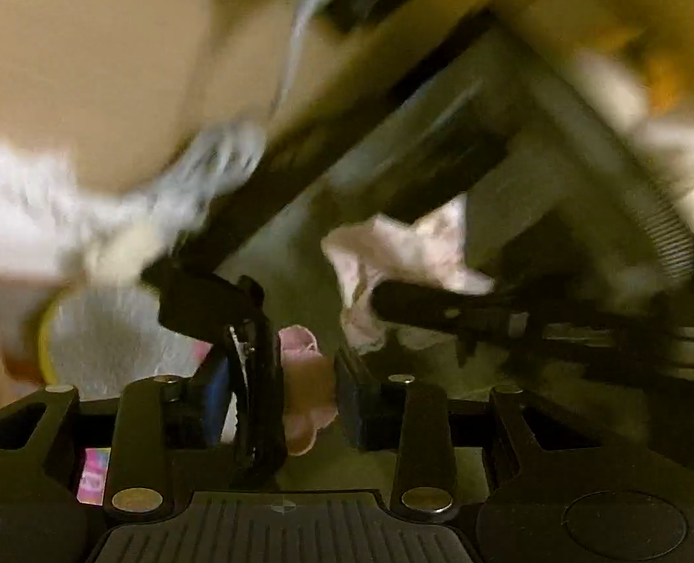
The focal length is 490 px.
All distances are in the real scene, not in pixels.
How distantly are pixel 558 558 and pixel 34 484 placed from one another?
72 mm

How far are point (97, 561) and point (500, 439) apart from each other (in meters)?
0.068

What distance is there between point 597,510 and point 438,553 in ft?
0.082

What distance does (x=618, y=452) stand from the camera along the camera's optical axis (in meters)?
0.071

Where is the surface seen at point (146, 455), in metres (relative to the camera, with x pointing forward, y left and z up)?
(0.070, 0.031, -0.029)

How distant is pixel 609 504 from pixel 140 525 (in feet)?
0.216

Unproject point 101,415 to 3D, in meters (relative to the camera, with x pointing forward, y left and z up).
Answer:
(0.085, 0.048, -0.028)

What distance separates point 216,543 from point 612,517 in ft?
0.177

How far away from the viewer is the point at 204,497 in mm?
63

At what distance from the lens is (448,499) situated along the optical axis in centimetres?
6.5

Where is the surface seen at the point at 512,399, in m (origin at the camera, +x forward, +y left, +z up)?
(0.093, -0.034, -0.024)

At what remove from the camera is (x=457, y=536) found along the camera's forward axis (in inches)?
2.26

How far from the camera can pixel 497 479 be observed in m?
0.078

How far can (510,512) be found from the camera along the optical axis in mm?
60

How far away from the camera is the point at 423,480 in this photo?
0.229ft

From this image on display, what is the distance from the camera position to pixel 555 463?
0.230ft

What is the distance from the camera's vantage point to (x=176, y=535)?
0.054 m
